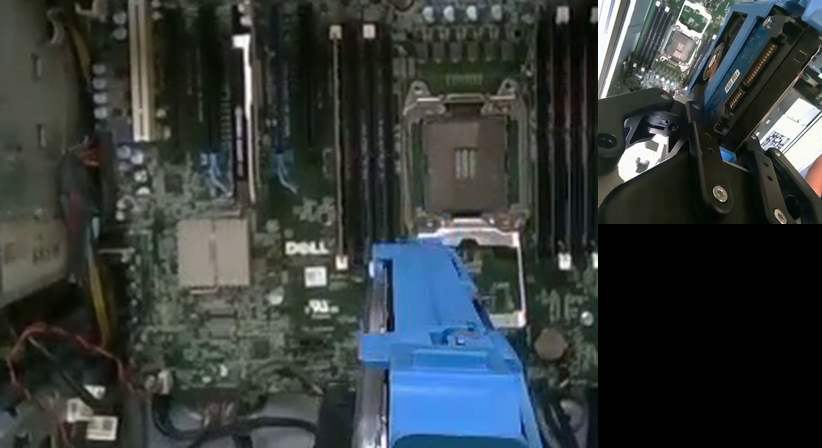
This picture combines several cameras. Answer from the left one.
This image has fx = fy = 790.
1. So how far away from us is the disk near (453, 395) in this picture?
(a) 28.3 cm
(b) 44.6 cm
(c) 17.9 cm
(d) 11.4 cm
d
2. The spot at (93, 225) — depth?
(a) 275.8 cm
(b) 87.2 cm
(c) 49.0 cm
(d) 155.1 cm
c
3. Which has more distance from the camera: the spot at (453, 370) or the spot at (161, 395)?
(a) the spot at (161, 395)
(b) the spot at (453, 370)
a
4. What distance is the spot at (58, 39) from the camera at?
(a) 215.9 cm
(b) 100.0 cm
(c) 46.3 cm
c
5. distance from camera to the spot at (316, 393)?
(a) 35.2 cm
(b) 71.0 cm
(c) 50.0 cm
c
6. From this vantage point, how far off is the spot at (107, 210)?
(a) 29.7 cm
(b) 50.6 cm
b
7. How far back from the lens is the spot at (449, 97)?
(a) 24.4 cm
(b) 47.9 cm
b
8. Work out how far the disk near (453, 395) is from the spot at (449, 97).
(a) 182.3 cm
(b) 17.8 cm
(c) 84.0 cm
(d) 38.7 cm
d
